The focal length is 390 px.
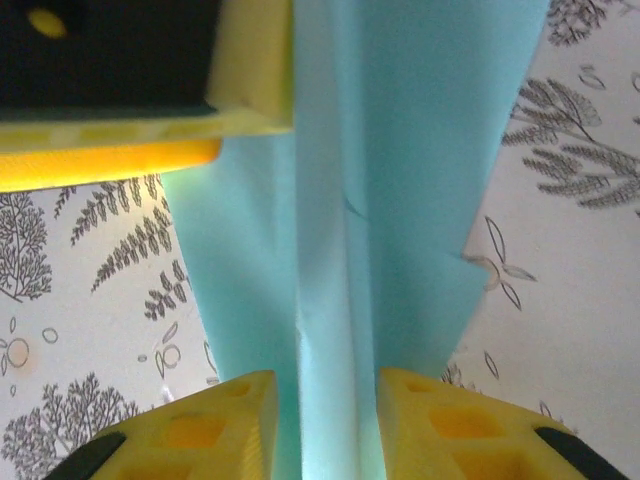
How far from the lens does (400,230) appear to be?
10.1cm

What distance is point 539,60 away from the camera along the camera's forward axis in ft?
0.321

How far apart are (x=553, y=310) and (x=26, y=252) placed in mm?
160

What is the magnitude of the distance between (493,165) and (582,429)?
6.3cm

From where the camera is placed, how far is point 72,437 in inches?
4.59

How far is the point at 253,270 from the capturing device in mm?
109

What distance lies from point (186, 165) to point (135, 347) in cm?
5.6

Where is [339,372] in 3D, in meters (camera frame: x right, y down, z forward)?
(0.004, 0.032, 0.095)

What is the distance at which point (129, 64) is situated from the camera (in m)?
0.037

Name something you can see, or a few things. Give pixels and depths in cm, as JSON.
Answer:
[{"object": "paper", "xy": [420, 180], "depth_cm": 10.1}]

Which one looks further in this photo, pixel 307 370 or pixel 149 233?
pixel 149 233

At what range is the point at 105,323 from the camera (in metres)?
0.119

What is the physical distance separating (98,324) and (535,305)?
0.123 meters

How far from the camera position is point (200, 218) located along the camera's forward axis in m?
0.115

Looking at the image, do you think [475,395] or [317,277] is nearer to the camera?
[475,395]

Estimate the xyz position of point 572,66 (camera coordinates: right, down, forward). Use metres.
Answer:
(0.062, -0.043, 0.096)

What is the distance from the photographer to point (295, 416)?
0.343 feet
